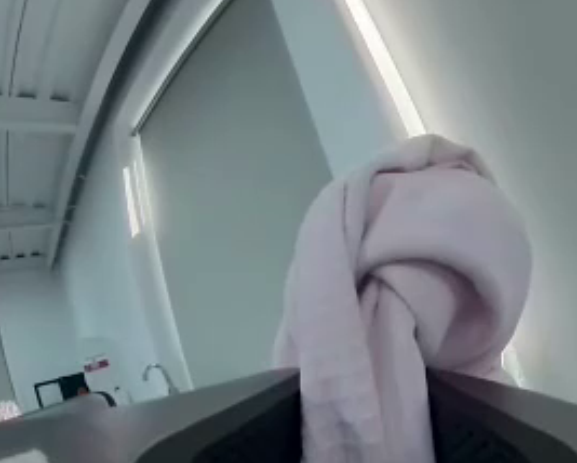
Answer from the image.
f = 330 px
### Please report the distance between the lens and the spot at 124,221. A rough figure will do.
2.0 meters.

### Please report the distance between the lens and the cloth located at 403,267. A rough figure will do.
0.1 meters.

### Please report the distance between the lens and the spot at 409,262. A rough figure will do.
0.1 meters.

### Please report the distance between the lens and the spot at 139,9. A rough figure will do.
1.4 meters.

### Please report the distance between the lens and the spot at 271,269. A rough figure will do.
1.3 meters.

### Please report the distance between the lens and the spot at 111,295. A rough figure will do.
2.4 meters.

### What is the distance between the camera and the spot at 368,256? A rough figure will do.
Estimated at 0.1 meters.

